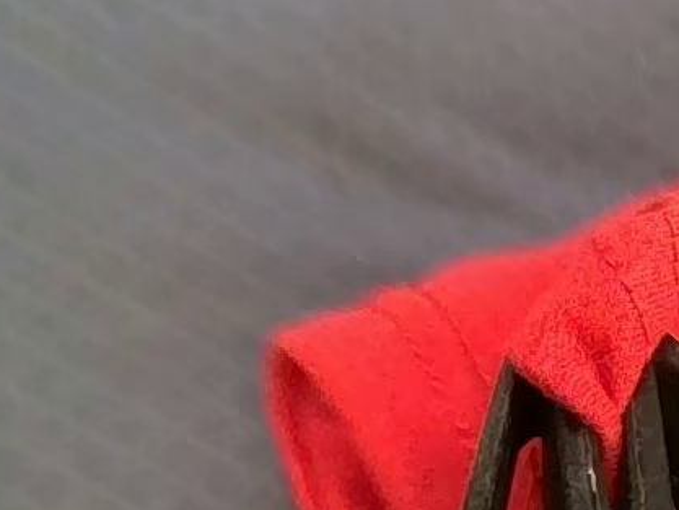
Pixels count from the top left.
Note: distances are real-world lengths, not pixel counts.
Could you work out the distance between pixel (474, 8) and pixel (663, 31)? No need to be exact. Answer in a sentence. The real-world distance between pixel (474, 8) and pixel (663, 31) is approximately 4 centimeters.
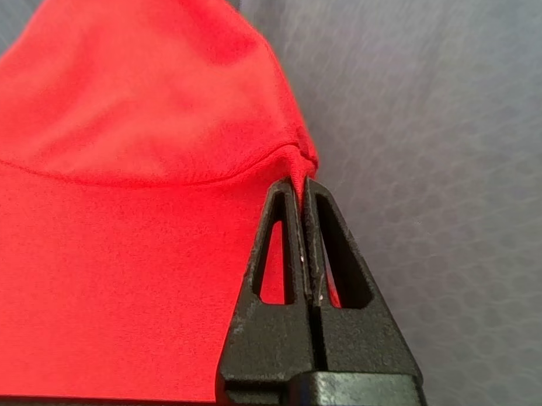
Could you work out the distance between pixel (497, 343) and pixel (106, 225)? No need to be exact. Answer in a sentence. The real-world distance between pixel (497, 343) and pixel (106, 225) is approximately 15 centimeters.
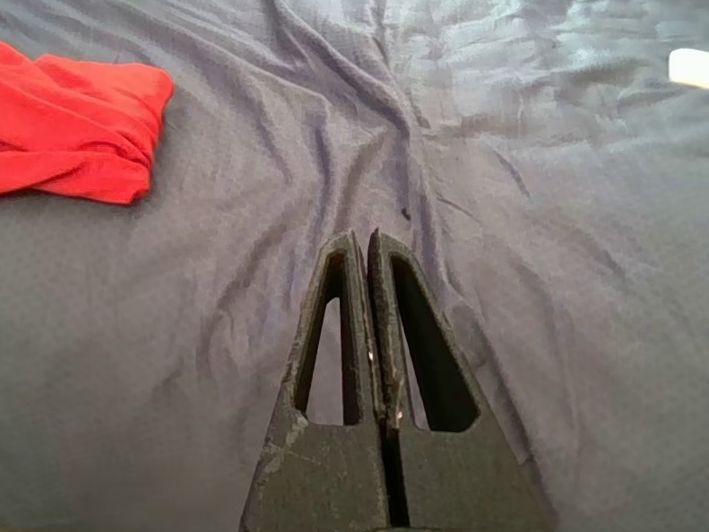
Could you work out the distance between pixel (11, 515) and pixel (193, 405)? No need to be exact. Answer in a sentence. The real-world distance between pixel (11, 515) and pixel (193, 405) is approximately 12 centimeters.
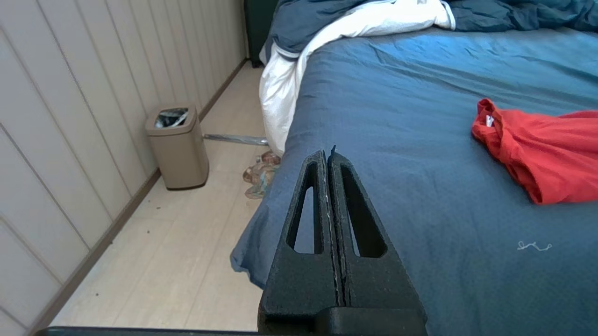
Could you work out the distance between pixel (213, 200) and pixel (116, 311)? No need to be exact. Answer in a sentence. The real-world distance between pixel (213, 200) and pixel (116, 311) is approximately 46 centimeters.
